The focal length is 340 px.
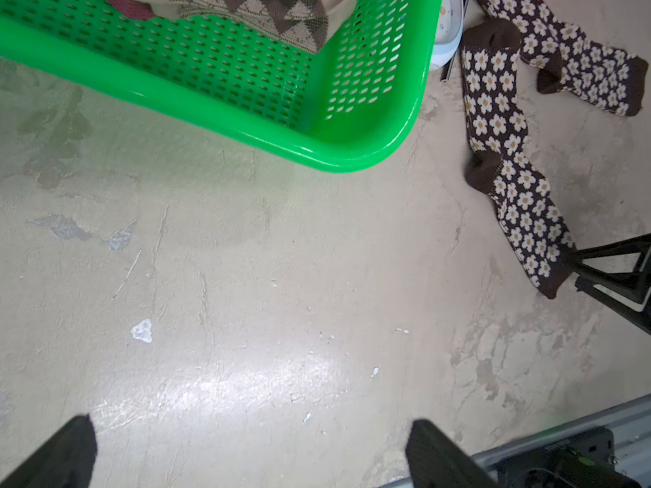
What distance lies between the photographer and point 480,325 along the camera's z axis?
0.411 metres

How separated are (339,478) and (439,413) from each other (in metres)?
0.127

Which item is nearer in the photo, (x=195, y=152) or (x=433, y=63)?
(x=195, y=152)

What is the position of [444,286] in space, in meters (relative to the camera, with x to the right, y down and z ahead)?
(0.120, 0.042, 0.385)

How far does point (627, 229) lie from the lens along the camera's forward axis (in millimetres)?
538

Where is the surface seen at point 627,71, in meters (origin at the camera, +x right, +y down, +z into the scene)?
(0.386, -0.212, 0.528)

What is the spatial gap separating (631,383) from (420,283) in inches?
15.10

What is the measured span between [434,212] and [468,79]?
141 mm

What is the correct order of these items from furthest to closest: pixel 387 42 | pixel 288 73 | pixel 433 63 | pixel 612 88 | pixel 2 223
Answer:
pixel 612 88
pixel 433 63
pixel 288 73
pixel 387 42
pixel 2 223

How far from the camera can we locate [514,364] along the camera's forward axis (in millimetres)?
436

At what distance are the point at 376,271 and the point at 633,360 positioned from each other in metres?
0.433

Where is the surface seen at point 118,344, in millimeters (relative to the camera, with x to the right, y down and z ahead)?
(-158, 72, 232)

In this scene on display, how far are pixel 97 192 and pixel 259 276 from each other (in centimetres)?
14.1

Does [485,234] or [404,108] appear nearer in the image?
[404,108]

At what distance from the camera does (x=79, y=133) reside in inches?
8.64

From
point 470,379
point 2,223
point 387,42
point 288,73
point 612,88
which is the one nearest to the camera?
point 2,223

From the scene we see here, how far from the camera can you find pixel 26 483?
59 millimetres

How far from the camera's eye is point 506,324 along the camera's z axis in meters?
0.430

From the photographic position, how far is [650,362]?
1.851 ft

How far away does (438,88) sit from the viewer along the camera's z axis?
38.3cm

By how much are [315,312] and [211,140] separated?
16.9cm

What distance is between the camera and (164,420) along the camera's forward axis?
0.813 ft

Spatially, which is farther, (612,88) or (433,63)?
(612,88)
